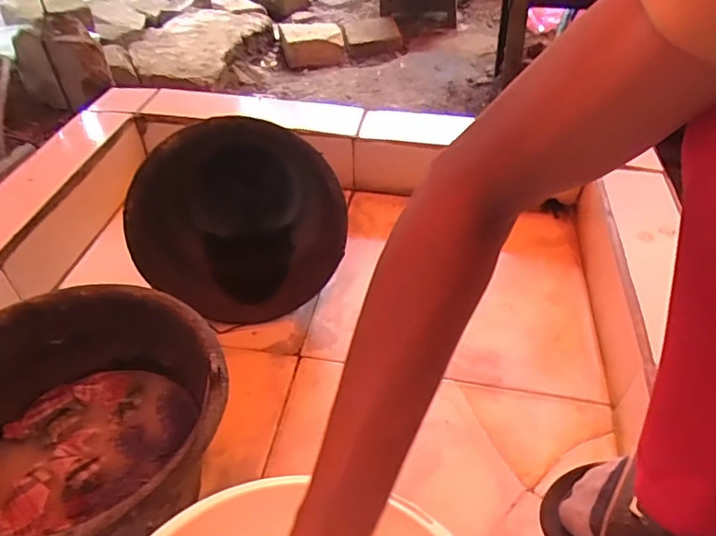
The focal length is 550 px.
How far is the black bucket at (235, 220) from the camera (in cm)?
73.4
